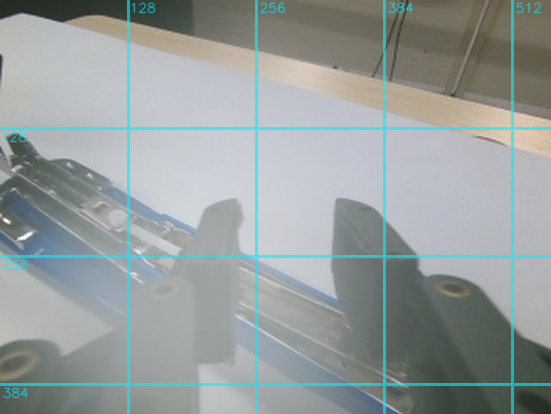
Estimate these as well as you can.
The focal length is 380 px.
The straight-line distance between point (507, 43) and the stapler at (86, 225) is 1358 mm.
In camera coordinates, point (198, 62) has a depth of 345 mm.
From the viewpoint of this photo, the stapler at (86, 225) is 151 mm away.
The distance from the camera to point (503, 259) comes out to 180 mm.
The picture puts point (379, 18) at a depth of 1236 mm.
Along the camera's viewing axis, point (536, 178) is 228 mm out.
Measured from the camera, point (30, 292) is 156 mm away.
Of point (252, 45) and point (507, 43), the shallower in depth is point (507, 43).
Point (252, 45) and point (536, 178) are 1435 mm apart.
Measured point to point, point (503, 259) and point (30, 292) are 215 mm apart.
